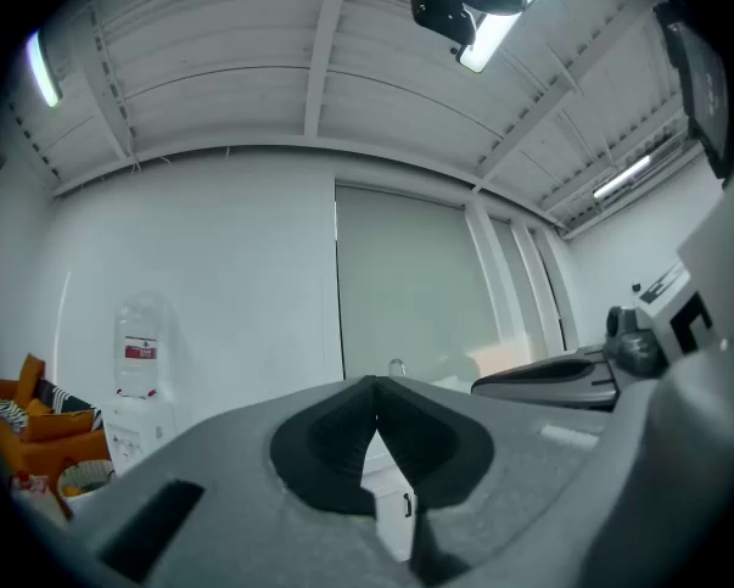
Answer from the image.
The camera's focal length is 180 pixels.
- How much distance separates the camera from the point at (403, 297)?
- 134.9 cm
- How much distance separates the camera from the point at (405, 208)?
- 165.3 cm
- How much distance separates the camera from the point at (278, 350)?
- 88.7 cm
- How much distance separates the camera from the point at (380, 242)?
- 144.4 cm
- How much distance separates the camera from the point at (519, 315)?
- 146.7 cm
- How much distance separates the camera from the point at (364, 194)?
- 156.4 cm
